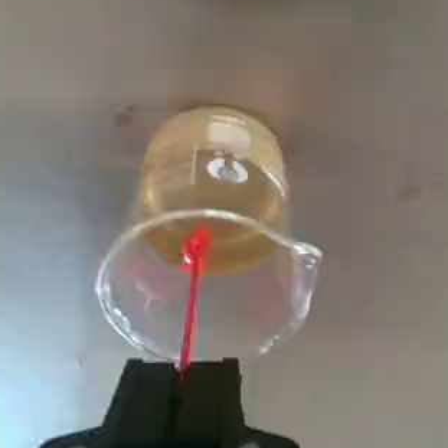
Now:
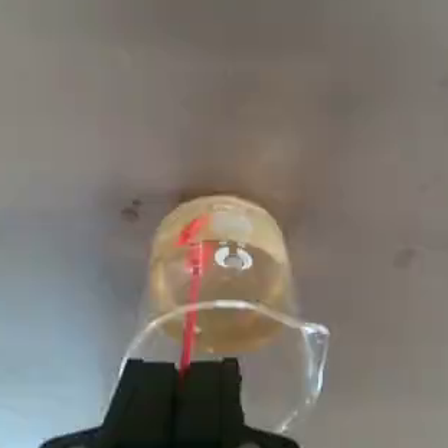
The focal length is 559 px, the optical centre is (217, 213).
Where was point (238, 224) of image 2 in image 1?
[236, 136]
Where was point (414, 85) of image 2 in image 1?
[440, 1]
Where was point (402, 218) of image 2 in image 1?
[410, 149]
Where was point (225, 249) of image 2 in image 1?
[220, 161]
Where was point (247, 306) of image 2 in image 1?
[237, 218]
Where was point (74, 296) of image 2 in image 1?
[60, 204]
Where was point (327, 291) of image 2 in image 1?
[323, 221]
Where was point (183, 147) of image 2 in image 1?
[185, 51]
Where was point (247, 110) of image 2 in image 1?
[256, 14]
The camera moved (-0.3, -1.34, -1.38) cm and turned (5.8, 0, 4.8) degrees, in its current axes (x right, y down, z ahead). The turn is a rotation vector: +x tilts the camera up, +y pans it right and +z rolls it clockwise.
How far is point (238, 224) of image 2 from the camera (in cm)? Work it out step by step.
In image 1: (236, 136)
Lens distortion: small
Corrected for the turn = (236, 136) rotated by (-5.8, 0, -4.8) degrees = (232, 192)
Parallax in y = 192 - 224 = -32 px
Pixels from centre = 192 - 213 = -21 px
Depth = (focal length * move down - pixels from centre * move ahead) / parallax = (559 * (-1.34) - (-21) * (-1.38)) / (-32) = (-749.06 - 28.98) / (-32) = -778.04 / (-32) = 24.3 cm
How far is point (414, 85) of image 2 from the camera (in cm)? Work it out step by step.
In image 1: (440, 1)
Lens distortion: small
Corrected for the turn = (440, 1) rotated by (-5.8, 0, -4.8) degrees = (417, 46)
Parallax in y = 46 - 85 = -39 px
Pixels from centre = 46 - 213 = -167 px
Depth = (focal length * move down - pixels from centre * move ahead) / parallax = (559 * (-1.34) - (-167) * (-1.38)) / (-39) = (-749.06 - 230.46) / (-39) = -979.52 / (-39) = 25.1 cm
